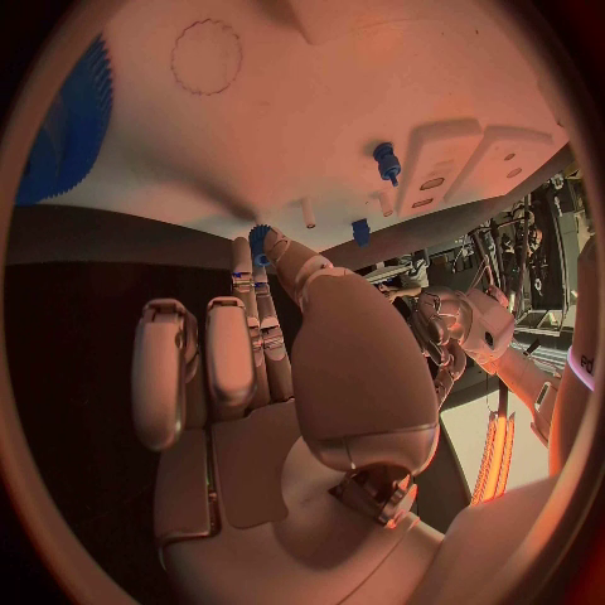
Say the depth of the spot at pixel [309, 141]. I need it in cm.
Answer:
7.5 cm from the camera.
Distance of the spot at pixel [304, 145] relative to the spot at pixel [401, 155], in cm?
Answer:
Around 7.0 cm, point to point.
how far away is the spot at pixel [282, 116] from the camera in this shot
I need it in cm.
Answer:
Close to 5.8 cm.
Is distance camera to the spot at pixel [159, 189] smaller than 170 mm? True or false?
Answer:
true
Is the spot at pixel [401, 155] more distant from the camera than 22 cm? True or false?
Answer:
false
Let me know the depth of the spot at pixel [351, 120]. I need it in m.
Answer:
Maybe 0.063 m.
